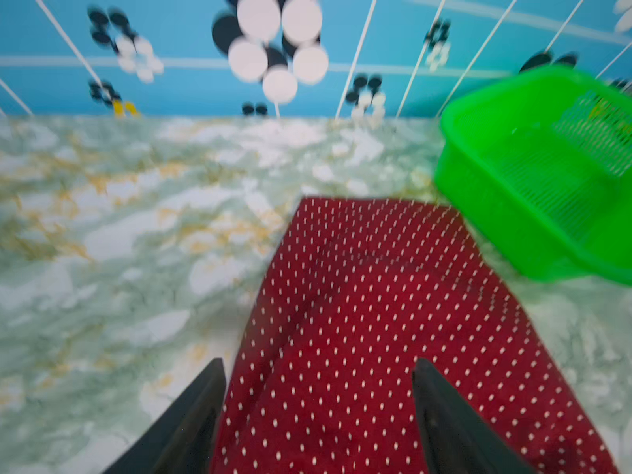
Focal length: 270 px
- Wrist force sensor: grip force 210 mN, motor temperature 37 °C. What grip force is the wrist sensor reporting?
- The grip force is 210 mN.
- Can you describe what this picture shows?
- A dark red cloth with small white dots lies on a marble-patterned surface in front of two dark gripper fingers, with a green plastic container to the right and a blue wall with black and white circles behind.
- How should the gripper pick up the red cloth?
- Pinch a fold and lift gently.
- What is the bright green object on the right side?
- It is a plastic basket or bin.
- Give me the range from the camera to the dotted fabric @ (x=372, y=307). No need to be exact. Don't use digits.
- twenty-seven centimetres
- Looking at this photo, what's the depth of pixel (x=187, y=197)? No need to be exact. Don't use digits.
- thirty-four centimetres
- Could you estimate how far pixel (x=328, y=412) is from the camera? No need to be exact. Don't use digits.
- twenty-three centimetres
